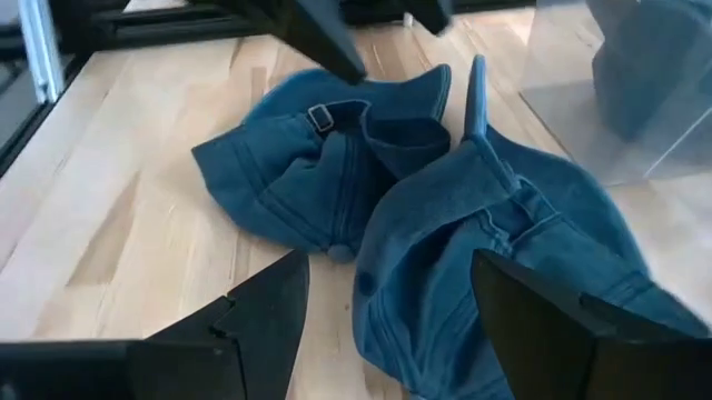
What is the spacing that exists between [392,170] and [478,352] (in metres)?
0.12

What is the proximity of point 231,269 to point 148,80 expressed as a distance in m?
0.29

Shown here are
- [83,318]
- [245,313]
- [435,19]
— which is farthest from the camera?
[83,318]

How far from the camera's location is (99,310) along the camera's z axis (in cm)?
23.0

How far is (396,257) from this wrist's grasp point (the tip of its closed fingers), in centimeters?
4.4

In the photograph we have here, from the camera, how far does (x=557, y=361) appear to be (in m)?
0.07

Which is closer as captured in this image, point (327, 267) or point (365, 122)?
point (327, 267)

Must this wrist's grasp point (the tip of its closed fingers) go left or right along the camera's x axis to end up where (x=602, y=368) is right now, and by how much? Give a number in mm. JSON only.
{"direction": "right", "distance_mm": 28}

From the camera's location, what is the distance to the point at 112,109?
0.38m

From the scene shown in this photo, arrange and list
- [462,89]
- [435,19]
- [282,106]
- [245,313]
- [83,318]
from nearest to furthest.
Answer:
[245,313], [435,19], [83,318], [282,106], [462,89]

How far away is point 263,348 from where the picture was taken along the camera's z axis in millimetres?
67

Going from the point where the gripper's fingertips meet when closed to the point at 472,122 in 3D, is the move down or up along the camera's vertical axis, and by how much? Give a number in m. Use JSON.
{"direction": "up", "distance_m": 0.053}

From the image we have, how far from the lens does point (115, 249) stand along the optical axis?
0.855 ft

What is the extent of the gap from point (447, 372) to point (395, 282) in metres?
0.05

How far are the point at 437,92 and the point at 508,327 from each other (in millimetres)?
218

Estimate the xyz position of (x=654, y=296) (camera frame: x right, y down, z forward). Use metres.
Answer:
(0.156, 0.052, 0.190)

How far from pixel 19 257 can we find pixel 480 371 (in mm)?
323

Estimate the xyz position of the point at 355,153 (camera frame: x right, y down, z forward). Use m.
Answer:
(-0.006, -0.034, 0.267)

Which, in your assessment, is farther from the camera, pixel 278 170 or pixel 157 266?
pixel 278 170

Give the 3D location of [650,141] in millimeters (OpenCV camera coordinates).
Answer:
(208, -42, 257)

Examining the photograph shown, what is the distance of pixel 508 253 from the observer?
0.21m

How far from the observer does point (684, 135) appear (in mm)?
241

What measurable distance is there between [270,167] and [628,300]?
247 mm

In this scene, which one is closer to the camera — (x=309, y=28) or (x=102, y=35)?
(x=309, y=28)

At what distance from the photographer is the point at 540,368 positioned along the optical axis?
73 mm

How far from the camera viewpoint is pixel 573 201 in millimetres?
257

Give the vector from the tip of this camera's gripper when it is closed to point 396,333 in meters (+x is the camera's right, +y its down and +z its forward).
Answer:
(0.006, 0.047, 0.066)
